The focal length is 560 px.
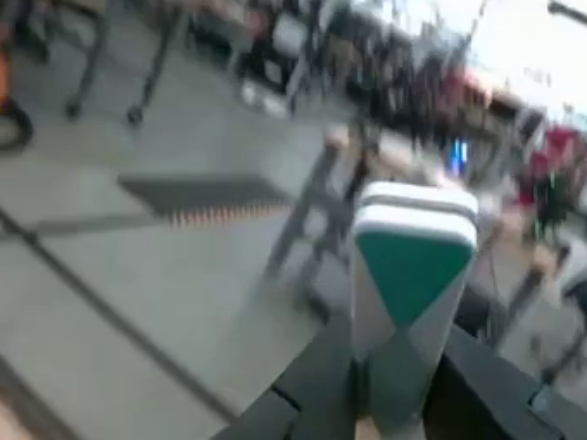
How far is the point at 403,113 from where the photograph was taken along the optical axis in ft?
12.154

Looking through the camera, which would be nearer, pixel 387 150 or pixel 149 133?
pixel 387 150

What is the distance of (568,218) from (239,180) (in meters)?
2.332

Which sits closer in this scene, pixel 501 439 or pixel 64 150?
pixel 501 439

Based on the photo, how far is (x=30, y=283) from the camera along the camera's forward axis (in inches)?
89.01

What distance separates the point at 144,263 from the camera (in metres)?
2.719

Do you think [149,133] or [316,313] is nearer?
[316,313]

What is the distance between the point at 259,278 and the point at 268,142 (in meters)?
2.299

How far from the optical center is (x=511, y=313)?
2.631 meters

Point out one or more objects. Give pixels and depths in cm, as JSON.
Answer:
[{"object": "green-handled utensil", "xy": [410, 275], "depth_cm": 7.0}]

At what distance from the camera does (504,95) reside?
3691 millimetres

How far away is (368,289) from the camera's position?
72 millimetres

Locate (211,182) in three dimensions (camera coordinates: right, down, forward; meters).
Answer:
(-0.571, -0.264, 4.010)

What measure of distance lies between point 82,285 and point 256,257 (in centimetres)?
113.3

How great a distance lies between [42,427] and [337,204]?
9.010ft

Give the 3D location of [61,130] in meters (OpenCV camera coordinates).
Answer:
(-1.445, -0.558, 3.613)

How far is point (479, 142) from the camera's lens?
3.536 meters

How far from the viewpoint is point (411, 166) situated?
2.938 metres
